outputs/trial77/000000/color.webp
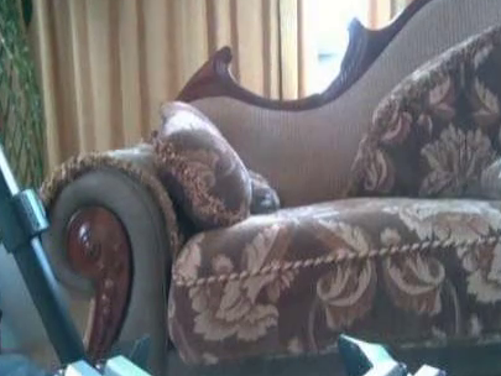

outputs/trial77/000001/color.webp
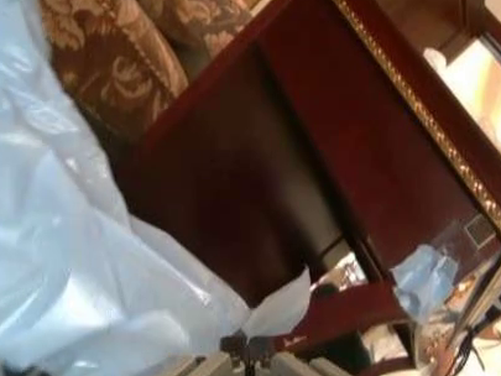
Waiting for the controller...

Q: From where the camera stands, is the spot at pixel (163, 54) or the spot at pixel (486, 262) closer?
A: The spot at pixel (486, 262)
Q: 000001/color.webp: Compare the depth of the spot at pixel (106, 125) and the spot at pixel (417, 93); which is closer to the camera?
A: The spot at pixel (417, 93)
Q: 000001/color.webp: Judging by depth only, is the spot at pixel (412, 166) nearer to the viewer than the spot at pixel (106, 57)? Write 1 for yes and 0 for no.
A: 1
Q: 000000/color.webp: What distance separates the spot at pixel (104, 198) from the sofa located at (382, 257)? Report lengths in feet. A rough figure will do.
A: 2 feet
